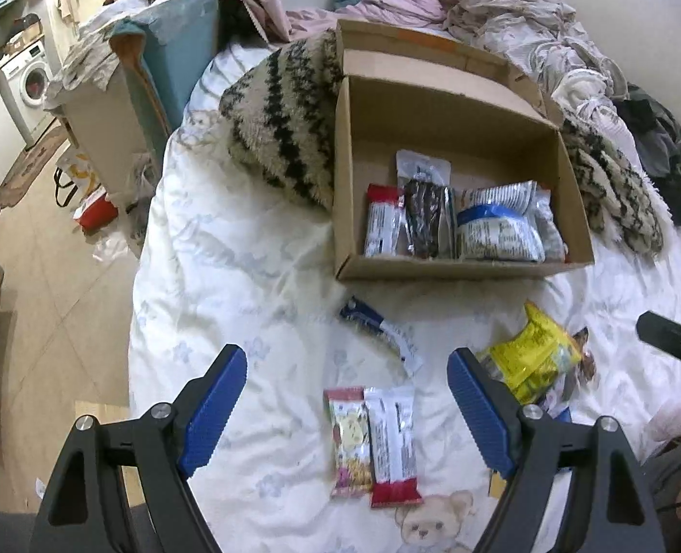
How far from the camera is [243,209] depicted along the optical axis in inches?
12.91

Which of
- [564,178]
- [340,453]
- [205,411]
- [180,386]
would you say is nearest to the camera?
[205,411]

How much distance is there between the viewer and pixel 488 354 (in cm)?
25.2

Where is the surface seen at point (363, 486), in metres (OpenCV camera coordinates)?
(0.017, 0.164, 0.191)

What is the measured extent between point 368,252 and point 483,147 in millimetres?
223

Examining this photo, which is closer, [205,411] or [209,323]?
[205,411]

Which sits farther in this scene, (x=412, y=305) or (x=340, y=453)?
(x=412, y=305)

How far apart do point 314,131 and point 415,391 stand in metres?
0.283

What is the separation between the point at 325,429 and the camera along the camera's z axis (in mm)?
223

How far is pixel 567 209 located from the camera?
276 millimetres

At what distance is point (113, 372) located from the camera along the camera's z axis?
640 mm

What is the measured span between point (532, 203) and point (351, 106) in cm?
22.0

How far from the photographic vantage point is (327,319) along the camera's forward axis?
0.271 meters

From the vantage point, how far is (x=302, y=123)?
0.295m

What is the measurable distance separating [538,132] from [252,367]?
420mm

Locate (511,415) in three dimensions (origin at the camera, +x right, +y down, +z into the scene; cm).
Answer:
(4.7, 3.9, 6.6)

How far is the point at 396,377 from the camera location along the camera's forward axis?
0.251 meters
